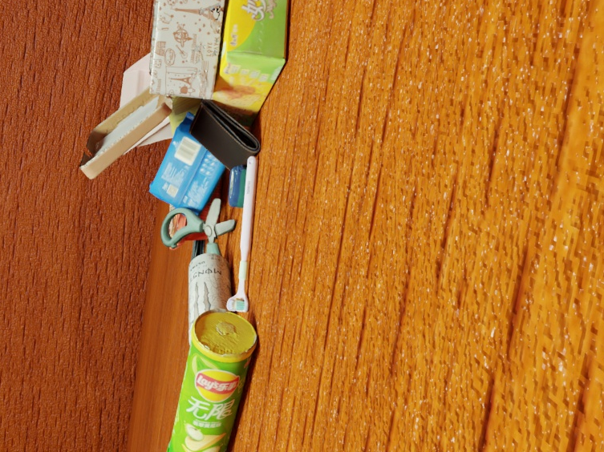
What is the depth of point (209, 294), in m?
0.932
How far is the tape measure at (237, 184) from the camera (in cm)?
94.3
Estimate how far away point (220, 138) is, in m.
0.948
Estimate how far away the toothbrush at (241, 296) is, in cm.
88.4
